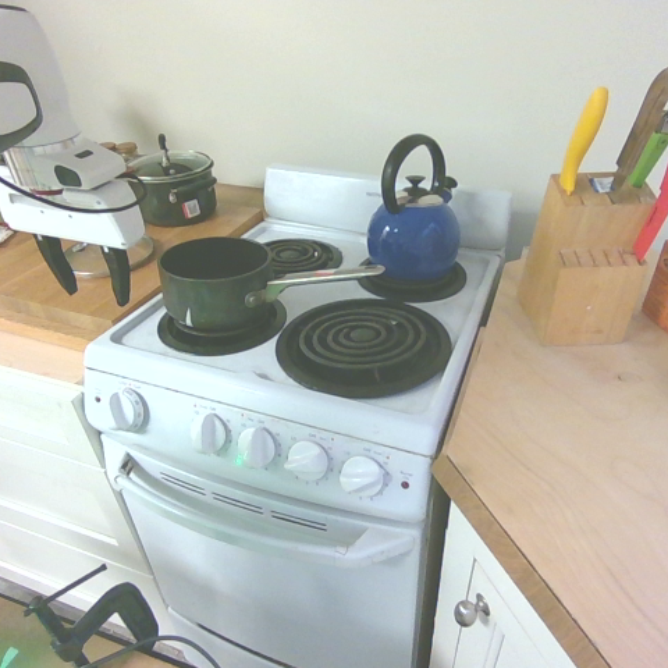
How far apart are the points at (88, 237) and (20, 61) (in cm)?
19.4
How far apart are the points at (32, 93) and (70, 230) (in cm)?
16.8
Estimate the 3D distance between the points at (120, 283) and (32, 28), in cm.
29.0
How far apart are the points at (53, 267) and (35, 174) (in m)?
0.163
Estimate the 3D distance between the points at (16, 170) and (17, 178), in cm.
1.0
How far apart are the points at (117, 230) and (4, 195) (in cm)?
17.0
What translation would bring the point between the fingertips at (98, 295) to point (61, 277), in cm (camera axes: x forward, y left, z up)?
-1.2, 4.3, 2.4
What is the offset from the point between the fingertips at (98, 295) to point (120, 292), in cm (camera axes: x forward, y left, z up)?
-3.2, -4.5, 0.1
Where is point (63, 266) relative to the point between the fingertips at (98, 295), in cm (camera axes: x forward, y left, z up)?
-1.5, 3.9, 3.8
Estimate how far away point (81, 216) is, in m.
0.638
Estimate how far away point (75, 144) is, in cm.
61.2
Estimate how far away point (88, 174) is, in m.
0.586
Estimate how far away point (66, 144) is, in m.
0.600
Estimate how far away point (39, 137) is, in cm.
57.9
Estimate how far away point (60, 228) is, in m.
0.663
